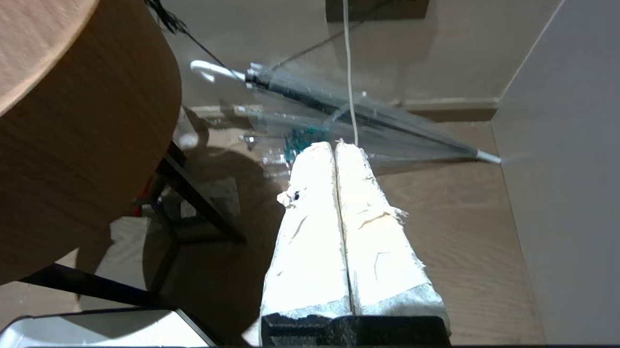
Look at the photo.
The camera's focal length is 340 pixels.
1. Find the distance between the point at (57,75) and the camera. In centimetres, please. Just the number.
23.1
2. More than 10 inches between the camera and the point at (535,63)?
yes
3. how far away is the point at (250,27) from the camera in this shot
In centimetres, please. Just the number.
63.0
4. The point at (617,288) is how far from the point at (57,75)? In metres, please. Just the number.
0.706
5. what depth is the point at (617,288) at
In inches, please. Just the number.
19.1
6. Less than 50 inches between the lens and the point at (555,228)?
yes
